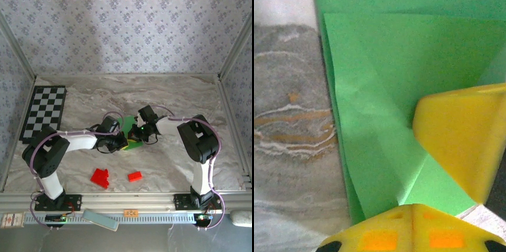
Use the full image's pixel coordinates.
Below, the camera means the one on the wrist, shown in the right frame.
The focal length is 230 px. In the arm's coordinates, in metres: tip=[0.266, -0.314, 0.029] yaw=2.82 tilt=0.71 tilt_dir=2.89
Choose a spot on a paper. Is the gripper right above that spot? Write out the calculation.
Paper: pixel (394, 78)
Going straight down, the gripper lands at: (395, 204)
Gap right in the image ≈ 0.002 m
Gap up in the image ≈ 0.054 m
Image right, in the arm's axes = (cos(yaw), sin(yaw)) = (cos(2.82), sin(2.82)) = (-0.949, 0.316)
Image up, in the arm's axes = (-sin(yaw), cos(yaw)) = (-0.316, -0.949)
Move = gap right × image right + gap up × image up = 0.002 × (-0.949, 0.316) + 0.054 × (-0.316, -0.949) = (-0.019, -0.051) m
Target = tip + move = (0.266, -0.314) + (-0.019, -0.051) = (0.247, -0.365) m
Distance to move = √((-0.019)² + (-0.051)²) = 0.054 m
Lined up (within 0.02 m)? 0.054 ≥ 0.02, so no
